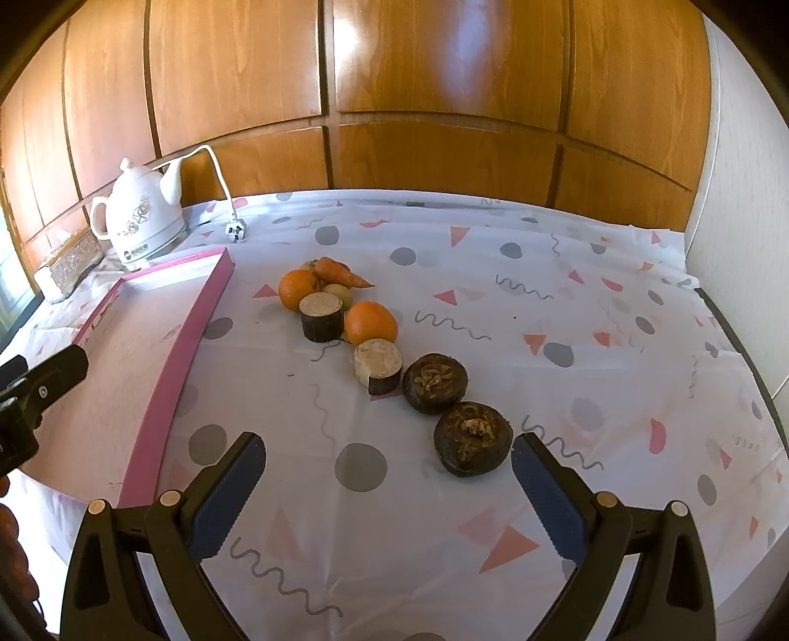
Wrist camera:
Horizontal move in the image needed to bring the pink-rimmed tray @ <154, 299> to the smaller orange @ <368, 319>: right.
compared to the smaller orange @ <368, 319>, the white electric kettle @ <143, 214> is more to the left in this shot.
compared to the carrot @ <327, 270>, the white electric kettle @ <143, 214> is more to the left in this shot.
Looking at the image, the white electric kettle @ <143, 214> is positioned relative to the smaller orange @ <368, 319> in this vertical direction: up.
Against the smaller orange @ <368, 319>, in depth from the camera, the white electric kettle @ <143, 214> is farther.
